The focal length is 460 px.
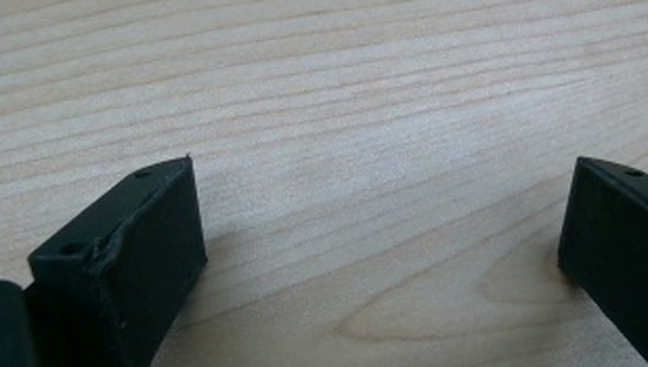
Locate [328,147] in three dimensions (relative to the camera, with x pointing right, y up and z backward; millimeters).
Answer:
(1, 9, -114)

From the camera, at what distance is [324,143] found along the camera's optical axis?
0.376ft

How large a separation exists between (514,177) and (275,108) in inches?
2.47

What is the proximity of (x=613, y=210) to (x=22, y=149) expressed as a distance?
0.431 ft

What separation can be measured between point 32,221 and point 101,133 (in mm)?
26

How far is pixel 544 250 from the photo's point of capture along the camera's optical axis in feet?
0.329

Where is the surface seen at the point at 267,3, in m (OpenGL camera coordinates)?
(-0.016, 0.052, -0.136)

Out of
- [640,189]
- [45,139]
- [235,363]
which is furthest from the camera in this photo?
[45,139]

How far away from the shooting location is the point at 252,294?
9.9cm

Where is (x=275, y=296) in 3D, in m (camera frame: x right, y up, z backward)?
(-0.010, -0.024, -0.098)

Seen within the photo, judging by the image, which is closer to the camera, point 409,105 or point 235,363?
point 235,363

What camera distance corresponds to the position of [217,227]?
0.106 meters

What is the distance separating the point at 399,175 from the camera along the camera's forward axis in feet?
0.361

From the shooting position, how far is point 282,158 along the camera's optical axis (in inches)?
4.46

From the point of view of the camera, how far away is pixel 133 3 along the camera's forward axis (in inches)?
5.41

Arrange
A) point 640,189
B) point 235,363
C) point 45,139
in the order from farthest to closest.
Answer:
point 45,139, point 235,363, point 640,189

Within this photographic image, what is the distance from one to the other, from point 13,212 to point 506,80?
0.126 metres

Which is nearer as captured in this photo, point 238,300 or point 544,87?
point 238,300

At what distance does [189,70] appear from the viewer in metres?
0.126

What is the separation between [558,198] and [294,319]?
0.225ft

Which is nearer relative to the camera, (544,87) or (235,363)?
(235,363)

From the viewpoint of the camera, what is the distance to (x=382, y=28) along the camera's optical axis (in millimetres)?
130

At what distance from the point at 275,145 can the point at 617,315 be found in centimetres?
8.1
